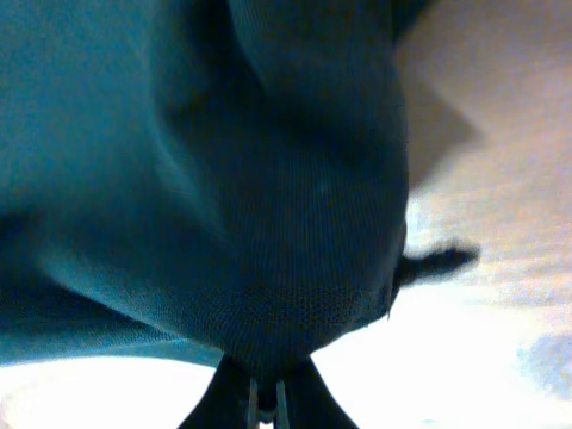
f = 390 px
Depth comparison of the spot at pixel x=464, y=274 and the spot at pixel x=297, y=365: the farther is the spot at pixel x=464, y=274.
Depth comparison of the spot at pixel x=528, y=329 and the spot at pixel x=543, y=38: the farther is the spot at pixel x=528, y=329.
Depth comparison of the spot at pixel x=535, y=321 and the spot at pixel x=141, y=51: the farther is the spot at pixel x=535, y=321.
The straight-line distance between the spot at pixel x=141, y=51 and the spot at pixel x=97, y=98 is 0.031 meters.
